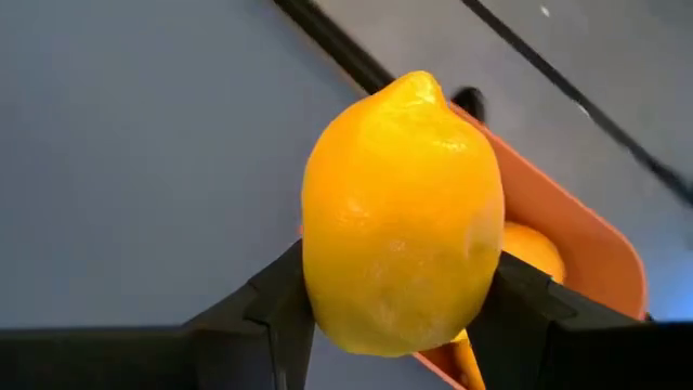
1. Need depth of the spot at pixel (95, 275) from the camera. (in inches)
9in
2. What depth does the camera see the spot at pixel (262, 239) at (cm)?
27cm
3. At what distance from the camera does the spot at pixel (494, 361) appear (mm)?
78mm
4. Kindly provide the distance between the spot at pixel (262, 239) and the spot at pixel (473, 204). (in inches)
9in
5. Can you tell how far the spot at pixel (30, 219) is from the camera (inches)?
9in
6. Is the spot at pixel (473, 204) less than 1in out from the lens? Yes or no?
no
